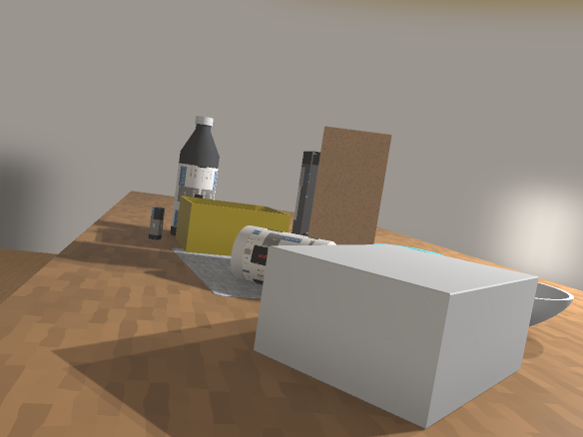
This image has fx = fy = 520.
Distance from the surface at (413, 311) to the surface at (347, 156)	38 centimetres
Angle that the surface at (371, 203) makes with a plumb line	0 deg
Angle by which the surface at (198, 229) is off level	90 deg
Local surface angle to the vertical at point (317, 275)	0 deg
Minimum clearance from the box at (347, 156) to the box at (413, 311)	16 centimetres
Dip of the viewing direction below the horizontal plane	4 deg
